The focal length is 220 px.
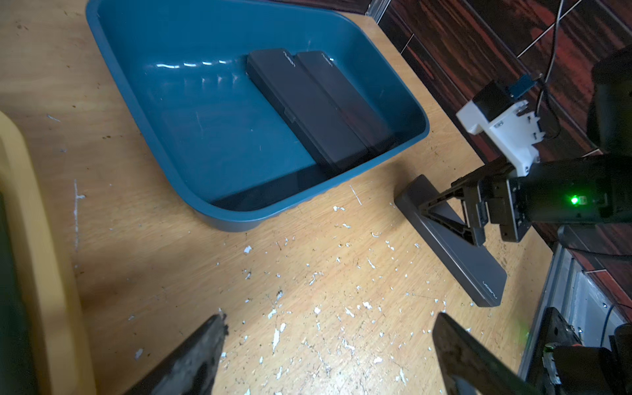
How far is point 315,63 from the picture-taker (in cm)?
35.3

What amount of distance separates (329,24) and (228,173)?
0.950 ft

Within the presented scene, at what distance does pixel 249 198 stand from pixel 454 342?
0.213 meters

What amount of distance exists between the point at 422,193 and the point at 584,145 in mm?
400

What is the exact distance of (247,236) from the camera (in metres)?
0.227

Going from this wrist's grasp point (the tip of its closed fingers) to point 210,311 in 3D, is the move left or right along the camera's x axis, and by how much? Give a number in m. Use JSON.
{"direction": "left", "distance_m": 0.096}

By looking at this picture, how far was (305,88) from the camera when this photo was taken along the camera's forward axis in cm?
31.4

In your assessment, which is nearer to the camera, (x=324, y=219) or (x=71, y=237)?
(x=71, y=237)

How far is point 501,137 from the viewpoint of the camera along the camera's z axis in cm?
22.1

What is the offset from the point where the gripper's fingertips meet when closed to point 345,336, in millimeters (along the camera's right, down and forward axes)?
(22, 81, 132)

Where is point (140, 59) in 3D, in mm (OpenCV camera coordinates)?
(-197, -141, 237)

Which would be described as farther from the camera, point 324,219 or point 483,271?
point 483,271

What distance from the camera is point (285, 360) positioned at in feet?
0.645

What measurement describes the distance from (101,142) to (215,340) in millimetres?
227

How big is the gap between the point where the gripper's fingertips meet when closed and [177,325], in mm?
148

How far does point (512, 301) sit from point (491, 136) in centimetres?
29.2

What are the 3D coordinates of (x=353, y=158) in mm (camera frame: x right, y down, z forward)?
(40, -51, 297)

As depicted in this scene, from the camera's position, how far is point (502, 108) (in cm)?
21.5

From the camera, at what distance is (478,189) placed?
0.738ft

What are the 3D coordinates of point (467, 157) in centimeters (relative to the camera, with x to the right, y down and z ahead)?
(33.1, -9.2, 51.2)

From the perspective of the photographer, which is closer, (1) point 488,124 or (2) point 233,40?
(1) point 488,124

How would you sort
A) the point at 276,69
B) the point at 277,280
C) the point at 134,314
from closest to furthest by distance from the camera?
1. the point at 134,314
2. the point at 277,280
3. the point at 276,69

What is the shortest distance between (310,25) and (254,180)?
25.2 centimetres

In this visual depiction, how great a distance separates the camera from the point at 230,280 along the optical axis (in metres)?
0.204

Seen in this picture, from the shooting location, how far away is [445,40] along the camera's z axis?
1.784 feet

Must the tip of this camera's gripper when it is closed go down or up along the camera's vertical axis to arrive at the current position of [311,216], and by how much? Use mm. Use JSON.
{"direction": "up", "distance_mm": 31}

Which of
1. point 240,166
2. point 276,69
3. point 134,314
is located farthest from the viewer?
point 276,69
